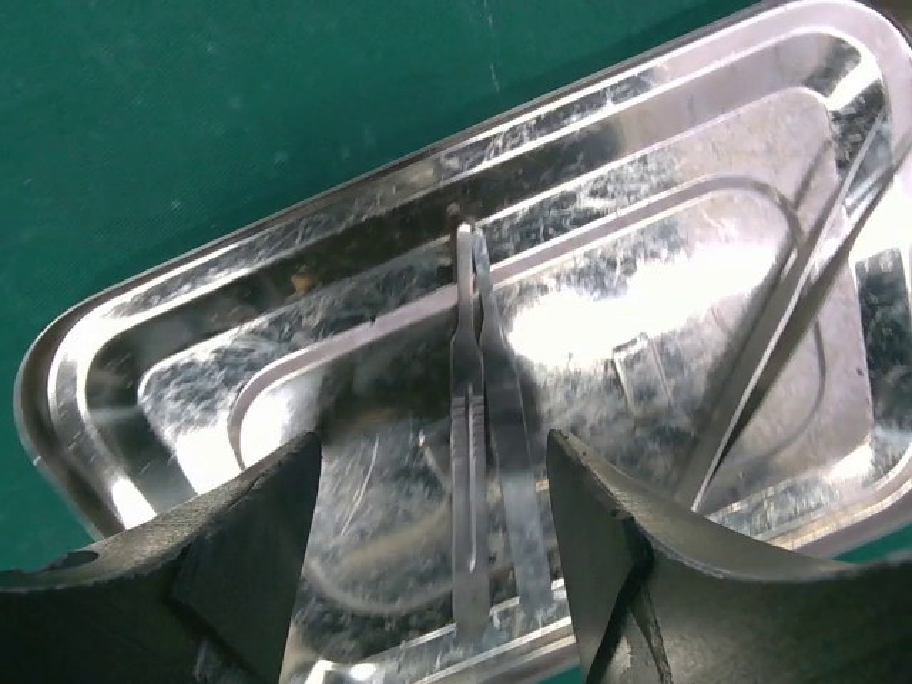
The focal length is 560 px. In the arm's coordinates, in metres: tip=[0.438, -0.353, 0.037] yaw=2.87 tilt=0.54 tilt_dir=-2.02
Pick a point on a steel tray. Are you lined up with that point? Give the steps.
Steel tray: pixel (641, 200)
Going straight down, the gripper lands at: (431, 419)
Offset right in the image ≈ 0.057 m
Offset up in the image ≈ 0.060 m
Image right, in the arm's axes = (cos(yaw), sin(yaw)) = (cos(2.87), sin(2.87)) = (-0.963, 0.268)
Image up, in the arm's axes = (-sin(yaw), cos(yaw)) = (-0.268, -0.963)
Move = offset right × image right + offset up × image up = 0.057 × (-0.963, 0.268) + 0.060 × (-0.268, -0.963) = (-0.071, -0.043) m
Target = tip + move = (0.438, -0.353) + (-0.071, -0.043) = (0.367, -0.396) m
Distance to move = √((-0.071)² + (-0.043)²) = 0.083 m
Lined up (within 0.02 m)? 0.083 ≥ 0.02, so no
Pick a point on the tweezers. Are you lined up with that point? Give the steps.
Tweezers: pixel (790, 312)
Going straight down, the gripper lands at: (431, 419)
Offset right in the image ≈ 0.106 m
Offset up in the image ≈ 0.029 m
Image right, in the arm's axes = (cos(yaw), sin(yaw)) = (cos(2.87), sin(2.87)) = (-0.963, 0.268)
Image up, in the arm's axes = (-sin(yaw), cos(yaw)) = (-0.268, -0.963)
Move = offset right × image right + offset up × image up = 0.106 × (-0.963, 0.268) + 0.029 × (-0.268, -0.963) = (-0.110, 0.000) m
Target = tip + move = (0.438, -0.353) + (-0.110, 0.000) = (0.328, -0.353) m
Distance to move = √((-0.110)² + 0.000²) = 0.110 m
Lined up (within 0.02 m)? 0.110 ≥ 0.02, so no
